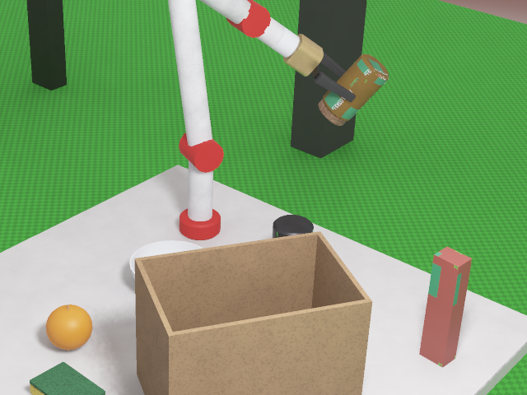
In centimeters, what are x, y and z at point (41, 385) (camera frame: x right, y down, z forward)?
(-33.9, 28.8, 160.4)

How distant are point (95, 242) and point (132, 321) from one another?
0.269 meters

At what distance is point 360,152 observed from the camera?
4457 mm

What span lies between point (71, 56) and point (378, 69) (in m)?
3.439

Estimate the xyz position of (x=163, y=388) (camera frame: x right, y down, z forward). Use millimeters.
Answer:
(-142, 270, 1486)

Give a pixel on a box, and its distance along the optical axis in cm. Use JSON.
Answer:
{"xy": [445, 306], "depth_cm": 167.8}

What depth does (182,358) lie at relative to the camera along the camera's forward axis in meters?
1.433

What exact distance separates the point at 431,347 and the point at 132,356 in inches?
19.35

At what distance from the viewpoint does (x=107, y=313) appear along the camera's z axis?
1816 mm

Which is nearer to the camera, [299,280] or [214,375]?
[214,375]

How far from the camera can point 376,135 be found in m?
4.612

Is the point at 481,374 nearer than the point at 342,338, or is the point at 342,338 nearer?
the point at 342,338

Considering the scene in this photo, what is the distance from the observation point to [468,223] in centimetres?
397.6

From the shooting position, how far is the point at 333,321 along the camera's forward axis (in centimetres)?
149.3

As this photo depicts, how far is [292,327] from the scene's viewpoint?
1473 millimetres

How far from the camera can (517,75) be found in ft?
17.373

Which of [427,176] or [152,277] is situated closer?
[152,277]

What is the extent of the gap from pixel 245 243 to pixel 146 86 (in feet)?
11.274
